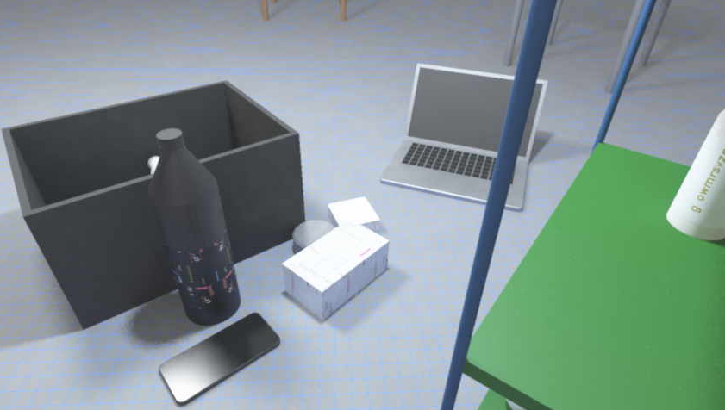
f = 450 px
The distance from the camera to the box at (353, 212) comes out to 902 millimetres.
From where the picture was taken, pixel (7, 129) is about 754 millimetres away.
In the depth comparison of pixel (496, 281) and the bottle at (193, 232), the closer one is the bottle at (193, 232).
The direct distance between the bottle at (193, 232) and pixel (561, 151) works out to 969 millimetres.
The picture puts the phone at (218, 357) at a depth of 648 millimetres.
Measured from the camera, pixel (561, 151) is 1185 millimetres away.
